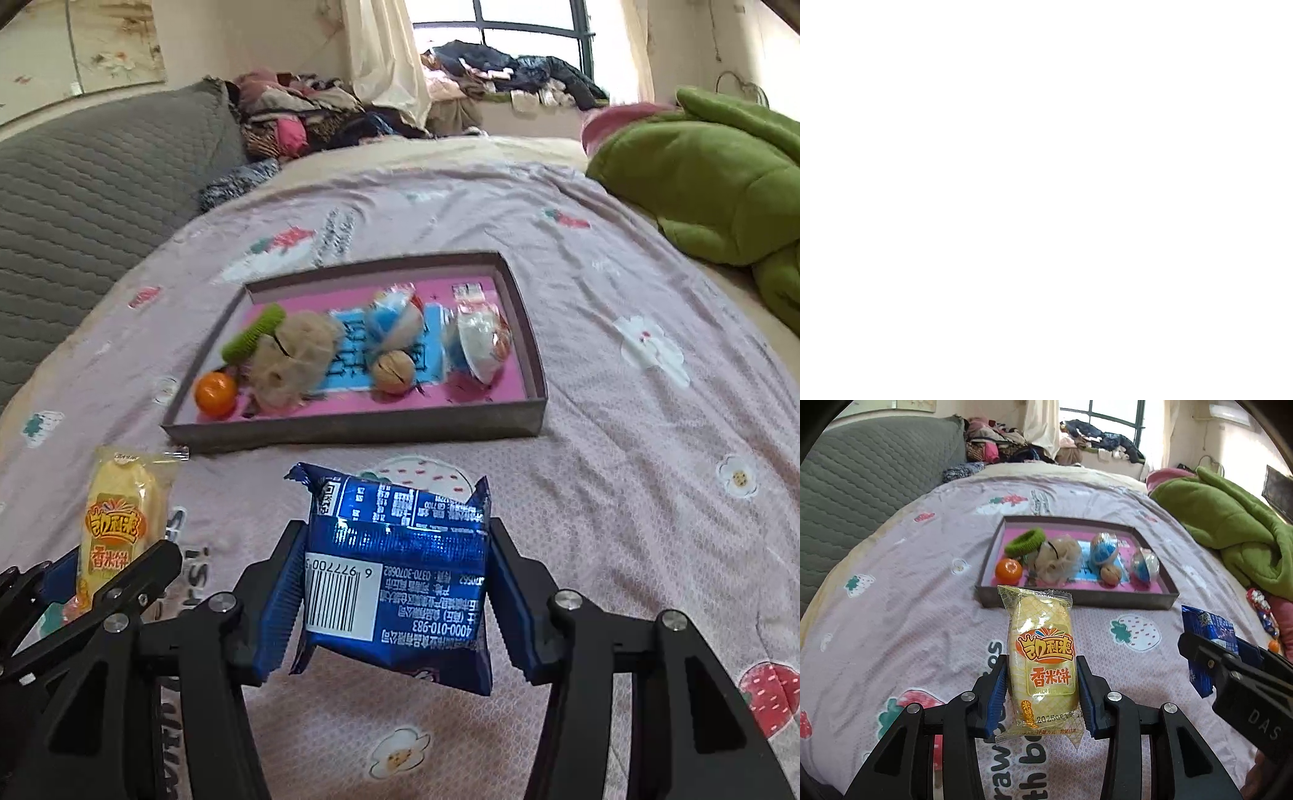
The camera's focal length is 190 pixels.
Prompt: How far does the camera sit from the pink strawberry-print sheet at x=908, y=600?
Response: Close to 23.2cm.

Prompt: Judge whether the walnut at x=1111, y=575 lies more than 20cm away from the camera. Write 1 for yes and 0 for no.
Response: 1

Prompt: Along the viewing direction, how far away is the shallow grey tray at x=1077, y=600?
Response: 24.7cm from the camera.

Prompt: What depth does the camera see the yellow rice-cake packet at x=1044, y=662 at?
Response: That's 9.9cm.

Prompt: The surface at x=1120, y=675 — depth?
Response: Close to 18.3cm.

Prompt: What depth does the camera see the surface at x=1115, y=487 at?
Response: Estimated at 73.0cm.

